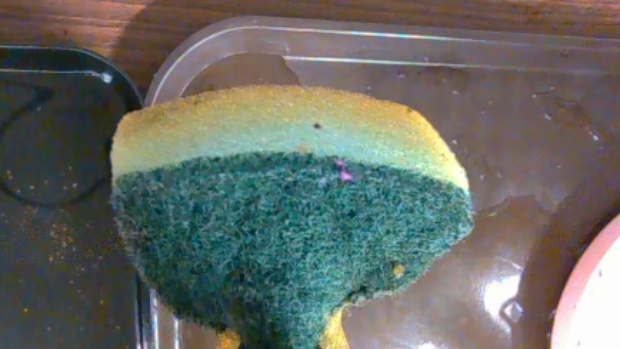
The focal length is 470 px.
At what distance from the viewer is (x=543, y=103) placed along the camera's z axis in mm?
253

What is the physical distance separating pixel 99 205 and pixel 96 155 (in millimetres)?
22

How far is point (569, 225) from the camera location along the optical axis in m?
0.273

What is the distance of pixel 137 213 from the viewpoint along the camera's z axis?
0.075 metres

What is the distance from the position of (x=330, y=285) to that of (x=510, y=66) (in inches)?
7.98

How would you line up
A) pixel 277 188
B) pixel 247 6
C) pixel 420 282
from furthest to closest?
pixel 420 282, pixel 247 6, pixel 277 188

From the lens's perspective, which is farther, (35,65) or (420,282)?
(420,282)

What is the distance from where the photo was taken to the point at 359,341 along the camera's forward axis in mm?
248

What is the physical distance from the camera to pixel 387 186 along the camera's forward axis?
0.247ft

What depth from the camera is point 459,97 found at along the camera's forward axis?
23.8cm

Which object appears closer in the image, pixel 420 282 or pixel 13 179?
pixel 13 179

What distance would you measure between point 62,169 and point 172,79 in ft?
0.199

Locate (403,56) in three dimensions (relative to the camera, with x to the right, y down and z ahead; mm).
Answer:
(44, -55, 224)

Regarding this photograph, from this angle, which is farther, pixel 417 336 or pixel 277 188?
pixel 417 336

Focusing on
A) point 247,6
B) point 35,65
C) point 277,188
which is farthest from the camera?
point 247,6

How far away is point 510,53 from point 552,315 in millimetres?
159

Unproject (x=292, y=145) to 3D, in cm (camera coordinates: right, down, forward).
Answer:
(-0.3, -0.5, 7.3)

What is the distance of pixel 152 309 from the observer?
0.677ft

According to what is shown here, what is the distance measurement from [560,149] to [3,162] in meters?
0.275

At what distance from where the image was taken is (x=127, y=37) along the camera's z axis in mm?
191

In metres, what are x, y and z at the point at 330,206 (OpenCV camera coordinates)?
(0.003, 0.005, 0.076)

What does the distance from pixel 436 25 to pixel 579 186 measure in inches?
5.06

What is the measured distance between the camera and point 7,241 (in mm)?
189
